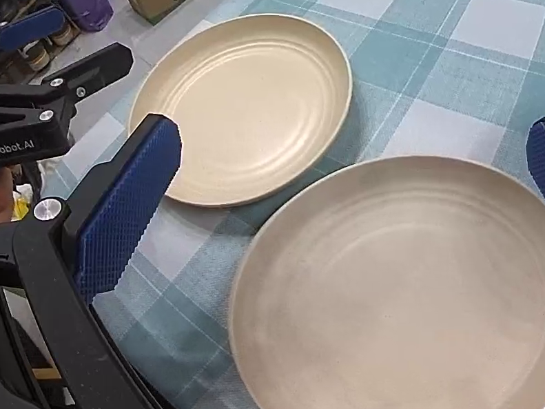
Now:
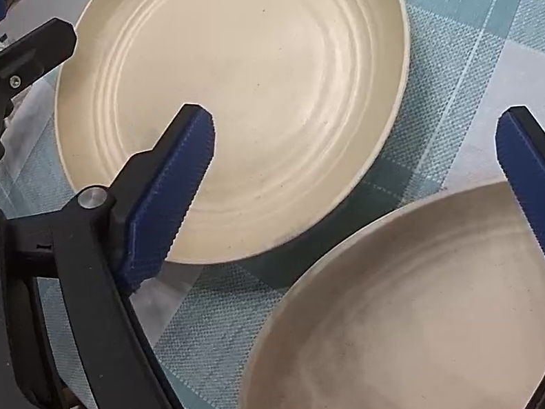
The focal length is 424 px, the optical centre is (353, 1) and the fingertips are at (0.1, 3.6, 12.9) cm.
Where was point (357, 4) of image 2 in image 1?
[326, 77]
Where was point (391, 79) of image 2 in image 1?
[339, 113]
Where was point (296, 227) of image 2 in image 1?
[269, 188]
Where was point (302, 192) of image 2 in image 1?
[279, 175]
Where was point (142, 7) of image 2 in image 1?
[187, 77]
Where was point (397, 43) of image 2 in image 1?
[343, 98]
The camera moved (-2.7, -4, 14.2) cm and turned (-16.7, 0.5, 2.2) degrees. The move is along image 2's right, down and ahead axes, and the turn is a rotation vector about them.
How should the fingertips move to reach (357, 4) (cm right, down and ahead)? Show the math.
In image 1: (326, 77)
Lens distortion: small
Corrected for the turn = (326, 77) rotated by (16.7, -0.5, -2.2) degrees = (323, -47)
Shift in y = -47 − 4 = -51 px
Pixels from centre = -47 − 1 = -48 px
Depth = (focal length × move down − pixels from centre × move ahead) ÷ shift = (424 × (-4) − (-48) × 14.2) ÷ (-51) = (-1696 − (-681.6)) ÷ (-51) = -1014.4 ÷ (-51) = 19.9 cm
Right of the camera = (x − centre x) × depth ÷ focal length = (357 − 353) × 19.9 ÷ 424 = 0.2 cm
Down from the camera = (y − centre y) × depth ÷ focal length = (4 − 1) × 19.9 ÷ 424 = 0.1 cm
Offset = (right, down, depth) − fingertips = (0.2, 0.1, 19.9) − (0.1, 3.6, 12.9) = (0.1, -3.5, 7.0) cm
If I closed now, would that point be between the fingertips? no
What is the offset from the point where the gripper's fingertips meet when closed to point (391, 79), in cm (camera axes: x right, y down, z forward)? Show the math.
In image 1: (339, 113)
Lens distortion: small
Corrected for the turn = (339, 113) rotated by (16.7, -0.5, -2.2) degrees = (338, -13)
Shift in y = -13 − 79 = -92 px
Pixels from centre = -13 − 1 = -14 px
Depth = (focal length × move down − pixels from centre × move ahead) ÷ shift = (424 × (-4) − (-14) × 14.2) ÷ (-92) = (-1696 − (-198.8)) ÷ (-92) = -1497.2 ÷ (-92) = 16.3 cm
Right of the camera = (x − centre x) × depth ÷ focal length = (391 − 353) × 16.3 ÷ 424 = 1.5 cm
Down from the camera = (y − centre y) × depth ÷ focal length = (79 − 1) × 16.3 ÷ 424 = 3.0 cm
Offset = (right, down, depth) − fingertips = (1.5, 3.0, 16.3) − (0.1, 3.6, 12.9) = (1.4, -0.6, 3.4) cm
If I closed now, would that point be between the fingertips? no
